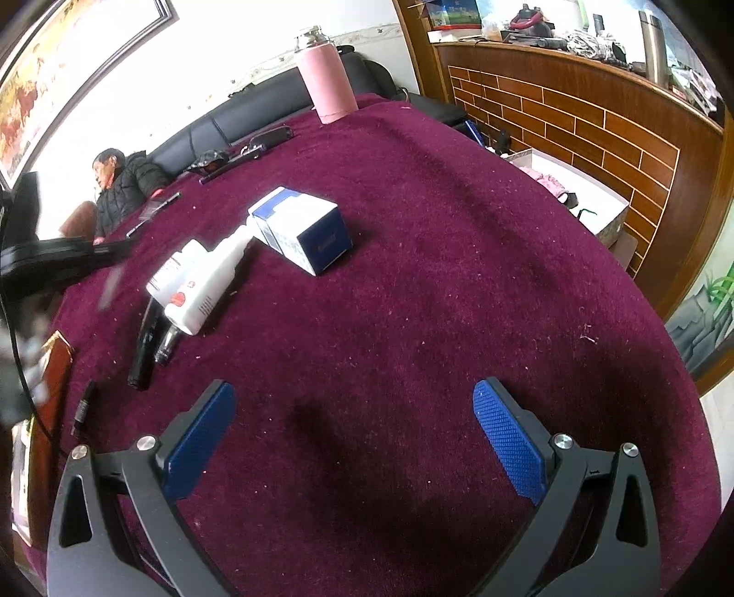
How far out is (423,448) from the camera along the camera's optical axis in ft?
0.334

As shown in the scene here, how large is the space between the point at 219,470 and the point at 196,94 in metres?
1.763

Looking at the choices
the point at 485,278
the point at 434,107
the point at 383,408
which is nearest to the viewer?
the point at 383,408

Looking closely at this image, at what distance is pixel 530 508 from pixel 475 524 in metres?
0.023

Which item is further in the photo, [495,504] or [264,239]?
[264,239]

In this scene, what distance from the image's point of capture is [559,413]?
0.088m

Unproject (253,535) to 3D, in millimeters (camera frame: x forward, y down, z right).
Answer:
(92, 109, -47)

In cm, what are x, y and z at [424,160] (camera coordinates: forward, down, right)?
(23.3, -13.0, 6.5)

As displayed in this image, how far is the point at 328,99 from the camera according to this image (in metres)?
0.363

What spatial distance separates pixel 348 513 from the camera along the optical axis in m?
0.092

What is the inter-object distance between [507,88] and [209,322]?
94.5 cm

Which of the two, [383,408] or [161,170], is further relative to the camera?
[161,170]

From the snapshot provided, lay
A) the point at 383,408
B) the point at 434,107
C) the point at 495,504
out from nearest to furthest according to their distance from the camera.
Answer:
the point at 495,504 < the point at 383,408 < the point at 434,107

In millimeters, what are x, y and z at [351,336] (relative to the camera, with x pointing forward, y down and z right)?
(146, 18, -1)

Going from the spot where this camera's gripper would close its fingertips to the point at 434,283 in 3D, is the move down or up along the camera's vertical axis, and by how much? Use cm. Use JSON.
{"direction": "up", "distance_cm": 4.7}

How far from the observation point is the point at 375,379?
0.128 metres

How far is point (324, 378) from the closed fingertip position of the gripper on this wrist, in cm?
1.7

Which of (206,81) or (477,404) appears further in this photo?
(206,81)

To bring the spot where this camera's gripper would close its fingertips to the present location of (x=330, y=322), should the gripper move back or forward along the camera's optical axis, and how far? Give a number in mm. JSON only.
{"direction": "forward", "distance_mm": 26}

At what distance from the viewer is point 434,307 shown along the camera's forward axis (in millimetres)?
141

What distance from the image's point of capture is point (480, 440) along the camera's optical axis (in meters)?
0.096

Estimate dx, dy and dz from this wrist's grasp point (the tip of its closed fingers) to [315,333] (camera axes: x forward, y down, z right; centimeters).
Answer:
(2.5, -1.9, -2.2)

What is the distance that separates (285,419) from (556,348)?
0.134 metres

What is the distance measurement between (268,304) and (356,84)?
4.594 ft

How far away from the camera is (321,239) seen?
6.74 inches

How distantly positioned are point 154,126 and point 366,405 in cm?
186.5

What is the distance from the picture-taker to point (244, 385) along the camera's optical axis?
14.7 cm
